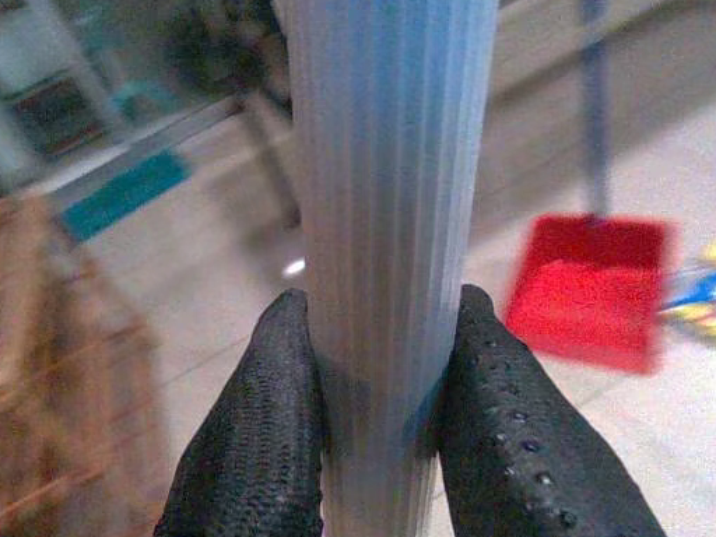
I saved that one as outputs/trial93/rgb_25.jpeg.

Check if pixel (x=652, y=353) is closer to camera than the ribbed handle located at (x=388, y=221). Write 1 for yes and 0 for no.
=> 0
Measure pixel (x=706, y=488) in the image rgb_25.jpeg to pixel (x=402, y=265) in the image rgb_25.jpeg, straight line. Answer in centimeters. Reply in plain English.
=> The distance of pixel (x=706, y=488) in the image rgb_25.jpeg from pixel (x=402, y=265) in the image rgb_25.jpeg is about 95 cm.
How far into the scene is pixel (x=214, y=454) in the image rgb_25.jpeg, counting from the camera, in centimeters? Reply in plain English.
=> The camera is separated from pixel (x=214, y=454) in the image rgb_25.jpeg by 6 cm.
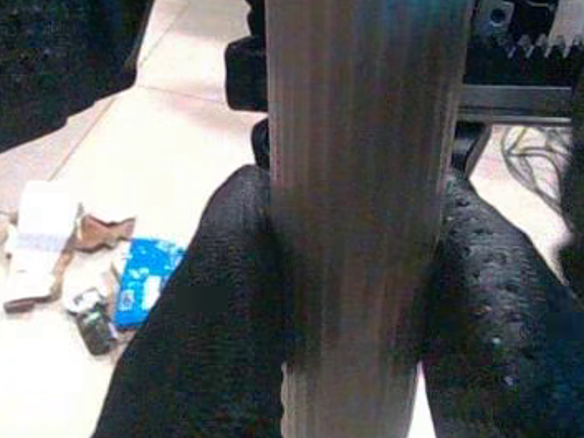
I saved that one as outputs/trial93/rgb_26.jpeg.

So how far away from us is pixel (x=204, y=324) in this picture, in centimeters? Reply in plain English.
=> In camera coordinates, pixel (x=204, y=324) has a depth of 7 cm.
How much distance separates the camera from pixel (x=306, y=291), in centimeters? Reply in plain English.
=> As far as I can tell, pixel (x=306, y=291) is 8 cm from the camera.
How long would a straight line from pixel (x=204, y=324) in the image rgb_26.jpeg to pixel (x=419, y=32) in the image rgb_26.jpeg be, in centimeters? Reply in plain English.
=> The straight-line distance between pixel (x=204, y=324) in the image rgb_26.jpeg and pixel (x=419, y=32) in the image rgb_26.jpeg is 4 cm.
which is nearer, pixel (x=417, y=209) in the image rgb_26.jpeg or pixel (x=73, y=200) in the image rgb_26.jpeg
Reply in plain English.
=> Between pixel (x=417, y=209) in the image rgb_26.jpeg and pixel (x=73, y=200) in the image rgb_26.jpeg, the one more in the foreground is pixel (x=417, y=209) in the image rgb_26.jpeg.
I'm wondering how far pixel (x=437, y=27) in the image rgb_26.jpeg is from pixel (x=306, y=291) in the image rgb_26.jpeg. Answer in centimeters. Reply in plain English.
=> In the real scene, pixel (x=306, y=291) in the image rgb_26.jpeg and pixel (x=437, y=27) in the image rgb_26.jpeg are separated by 4 cm, point to point.
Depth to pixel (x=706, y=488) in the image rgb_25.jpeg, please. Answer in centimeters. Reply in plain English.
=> From the lens, pixel (x=706, y=488) in the image rgb_25.jpeg is about 81 cm away.
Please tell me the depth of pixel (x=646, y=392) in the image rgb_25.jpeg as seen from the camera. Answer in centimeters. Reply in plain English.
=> Measured from the camera, pixel (x=646, y=392) in the image rgb_25.jpeg is 94 cm away.
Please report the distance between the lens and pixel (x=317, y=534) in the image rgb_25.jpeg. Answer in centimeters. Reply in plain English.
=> As far as I can tell, pixel (x=317, y=534) in the image rgb_25.jpeg is 6 cm from the camera.
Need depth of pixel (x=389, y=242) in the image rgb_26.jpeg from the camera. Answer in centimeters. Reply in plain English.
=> Pixel (x=389, y=242) in the image rgb_26.jpeg sits 8 cm from the camera.
